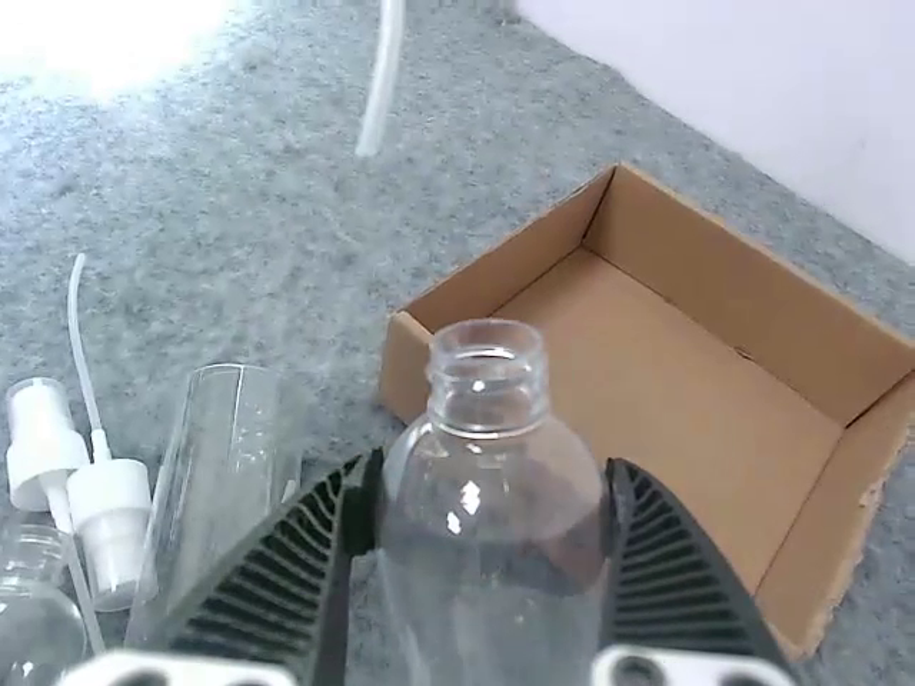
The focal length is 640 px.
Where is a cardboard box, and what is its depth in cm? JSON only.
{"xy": [706, 365], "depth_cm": 30.0}
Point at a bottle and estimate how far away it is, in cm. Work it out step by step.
Position in the image: (493, 565)
Opposite edges: (381, 503), (605, 503)
Size in the image = 605 - 381 = 224 px
True size ≈ 4.1 cm
Depth = focal length · true size / size in the image = 640 · 4.1 / 224 = 11.7 cm
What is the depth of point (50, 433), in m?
0.207
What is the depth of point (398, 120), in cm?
37.8
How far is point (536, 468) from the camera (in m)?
0.114
